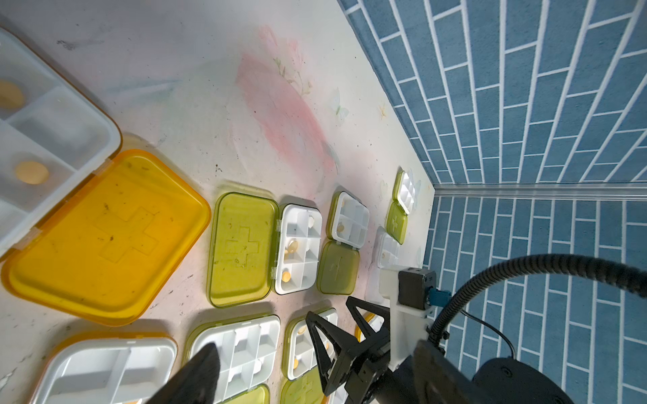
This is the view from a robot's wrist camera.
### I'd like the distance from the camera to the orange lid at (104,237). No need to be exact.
0.15 m

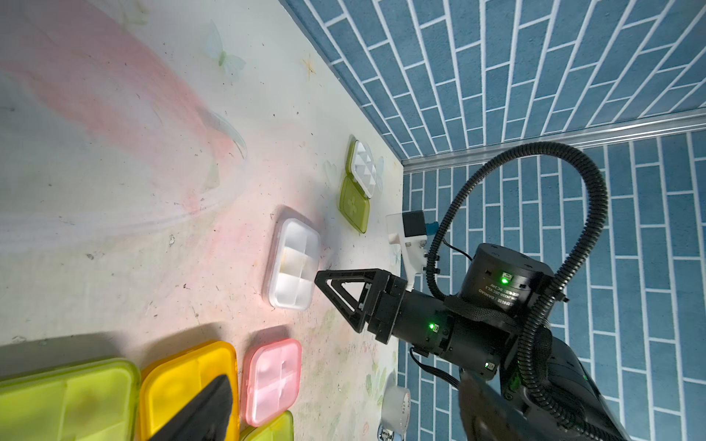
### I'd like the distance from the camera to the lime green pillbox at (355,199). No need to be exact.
0.45 m

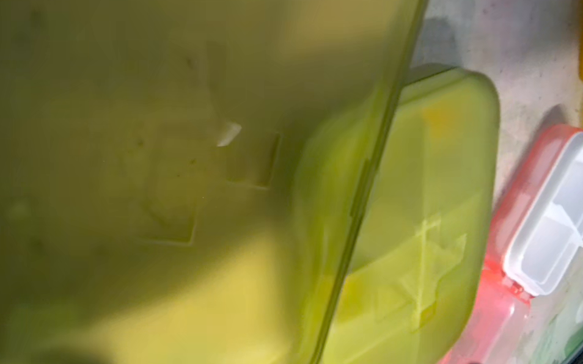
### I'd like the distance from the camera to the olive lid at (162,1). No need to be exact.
0.07 m

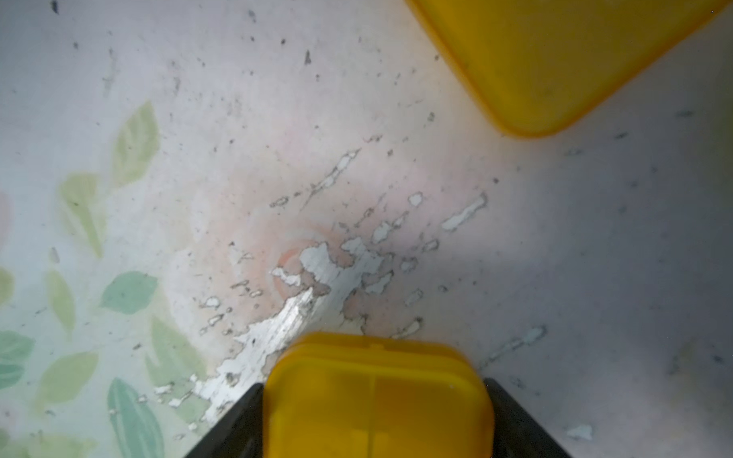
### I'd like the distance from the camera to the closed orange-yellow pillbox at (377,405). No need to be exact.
0.08 m

